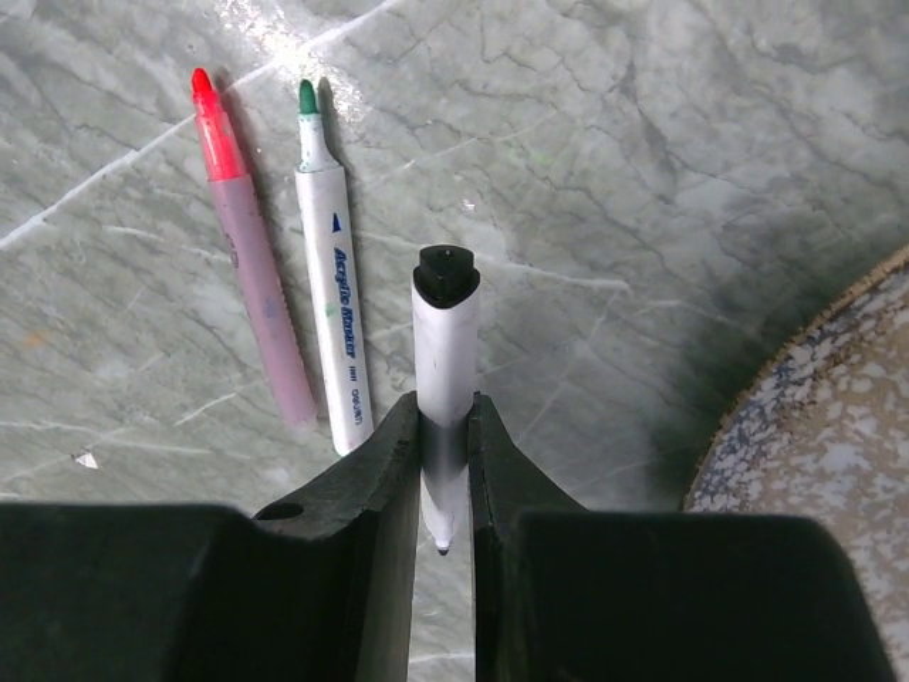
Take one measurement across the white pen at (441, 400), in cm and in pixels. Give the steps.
Real size ≈ 1.2 cm
Endpoints: (418, 400), (472, 400)
Size in pixels = 472 - 418 = 54 px
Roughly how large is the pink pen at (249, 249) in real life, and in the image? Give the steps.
Real size ≈ 10.2 cm
Endpoints: (196, 68), (301, 424)
Size in pixels = √((301 - 196)² + (424 - 68)²) = 371 px
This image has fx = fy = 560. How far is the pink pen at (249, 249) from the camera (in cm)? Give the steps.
Depth = focal length · real size / size in pixels = 560 · 10.2 / 371 = 15.4 cm
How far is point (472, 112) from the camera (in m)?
0.133
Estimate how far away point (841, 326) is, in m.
0.122
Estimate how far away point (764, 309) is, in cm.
14.3
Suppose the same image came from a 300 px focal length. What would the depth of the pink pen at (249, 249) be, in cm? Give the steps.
Depth = focal length · real size / size in pixels = 300 · 10.2 / 371 = 8.2 cm
